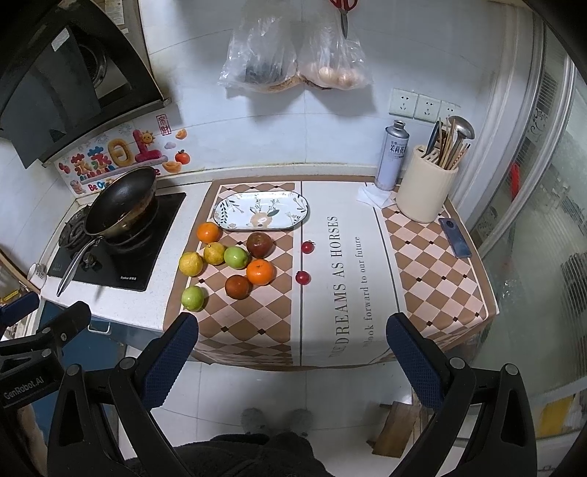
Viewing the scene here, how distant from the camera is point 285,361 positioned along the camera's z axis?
580mm

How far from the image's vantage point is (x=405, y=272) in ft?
1.748

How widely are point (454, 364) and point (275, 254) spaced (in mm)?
535

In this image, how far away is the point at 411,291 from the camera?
49.8 centimetres

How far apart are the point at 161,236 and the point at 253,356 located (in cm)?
45.7

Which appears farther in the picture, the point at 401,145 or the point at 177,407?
the point at 177,407

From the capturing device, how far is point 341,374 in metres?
1.065

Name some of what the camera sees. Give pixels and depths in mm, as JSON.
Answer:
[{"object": "spray can", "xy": [392, 156], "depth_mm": 615}, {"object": "phone", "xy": [455, 237], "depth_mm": 578}, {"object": "empty oval patterned plate", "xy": [261, 210], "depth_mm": 675}, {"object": "cream utensil holder", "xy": [425, 194], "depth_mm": 552}]

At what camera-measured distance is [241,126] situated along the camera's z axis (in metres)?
0.638

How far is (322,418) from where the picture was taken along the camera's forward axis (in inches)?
36.21

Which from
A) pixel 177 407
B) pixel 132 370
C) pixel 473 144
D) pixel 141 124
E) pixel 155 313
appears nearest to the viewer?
pixel 132 370

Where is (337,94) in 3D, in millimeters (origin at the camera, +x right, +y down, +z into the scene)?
(134, -453, 545)

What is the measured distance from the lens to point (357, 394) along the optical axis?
0.986 m

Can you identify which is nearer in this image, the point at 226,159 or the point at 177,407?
the point at 226,159

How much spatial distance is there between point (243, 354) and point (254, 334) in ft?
0.395

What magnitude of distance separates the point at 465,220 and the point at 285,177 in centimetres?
75.2

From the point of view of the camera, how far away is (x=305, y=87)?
0.530m

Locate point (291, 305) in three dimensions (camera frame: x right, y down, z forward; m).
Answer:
(-0.002, 0.125, 0.498)
